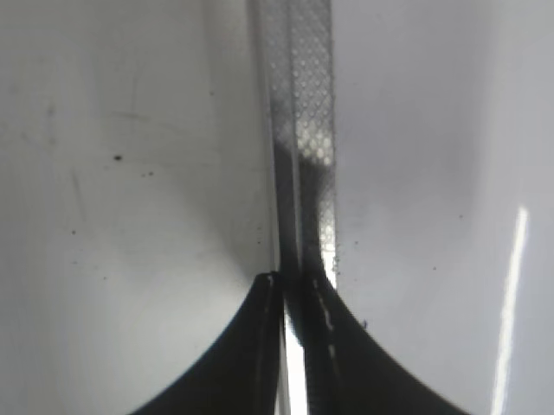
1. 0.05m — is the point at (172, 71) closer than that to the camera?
No.
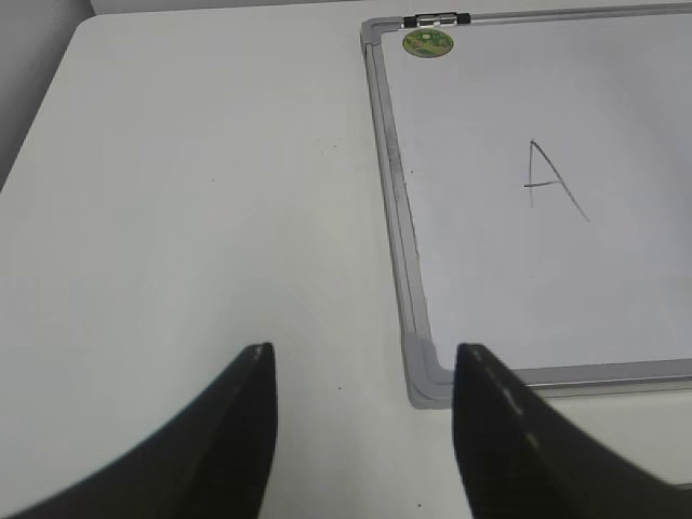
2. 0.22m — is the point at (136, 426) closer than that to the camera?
No.
